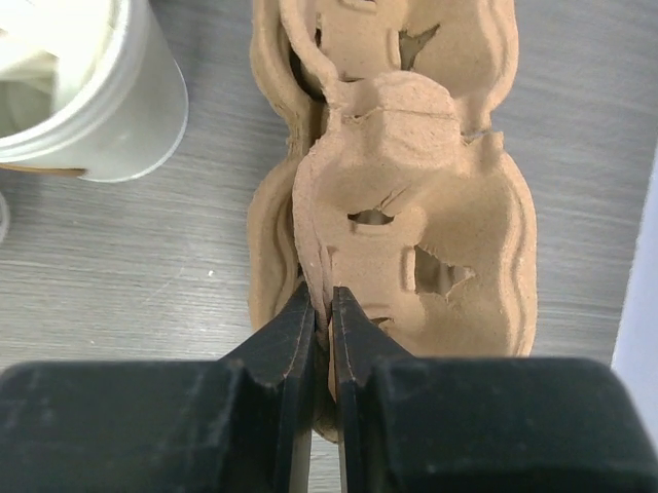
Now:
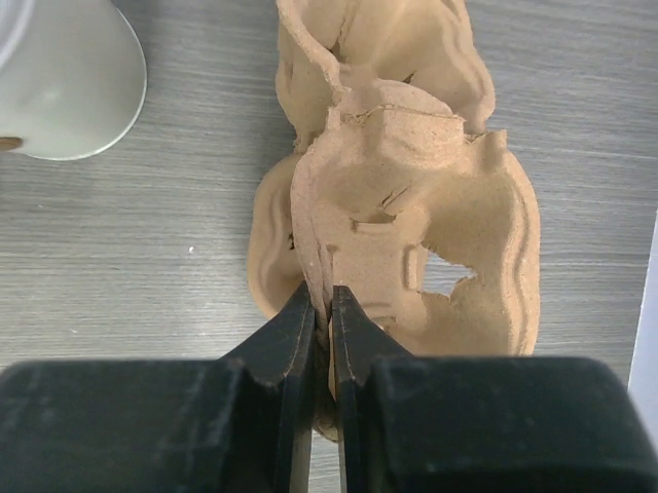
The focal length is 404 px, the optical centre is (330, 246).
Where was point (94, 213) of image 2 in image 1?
[124, 232]
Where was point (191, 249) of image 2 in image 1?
[211, 272]
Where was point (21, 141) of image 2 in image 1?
[84, 171]
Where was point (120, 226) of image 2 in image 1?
[147, 246]
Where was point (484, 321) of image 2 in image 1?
moved
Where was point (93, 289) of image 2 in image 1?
[114, 303]
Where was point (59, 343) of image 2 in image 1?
[76, 352]
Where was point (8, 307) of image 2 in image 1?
[33, 314]
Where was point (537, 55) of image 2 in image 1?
[534, 124]
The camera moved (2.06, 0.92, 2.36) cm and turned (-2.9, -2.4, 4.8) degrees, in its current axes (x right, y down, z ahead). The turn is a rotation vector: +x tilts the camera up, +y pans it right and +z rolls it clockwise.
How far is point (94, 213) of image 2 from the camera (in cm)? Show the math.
Match in image 1: (124, 232)
Lens distortion: small
Without the rotation = (124, 232) rotated by (2.9, 2.4, -4.8) degrees = (143, 228)
Parallax in x = 143 - 94 = 49 px
Pixels from centre = 143 - 330 = -187 px
Depth = (focal length · move right - pixels from centre · move ahead) / parallax = (404 · 2.06 - (-187) · 2.36) / 49 = (832.24 - (-441.32)) / 49 = 1273.56 / 49 = 26.0 cm
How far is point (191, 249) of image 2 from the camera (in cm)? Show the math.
Match in image 1: (211, 272)
Lens distortion: small
Without the rotation = (211, 272) rotated by (2.9, 2.4, -4.8) degrees = (231, 260)
Parallax in x = 231 - 191 = 40 px
Pixels from centre = 231 - 330 = -99 px
Depth = (focal length · move right - pixels from centre · move ahead) / parallax = (404 · 2.06 - (-99) · 2.36) / 40 = (832.24 - (-233.64)) / 40 = 1065.88 / 40 = 26.6 cm
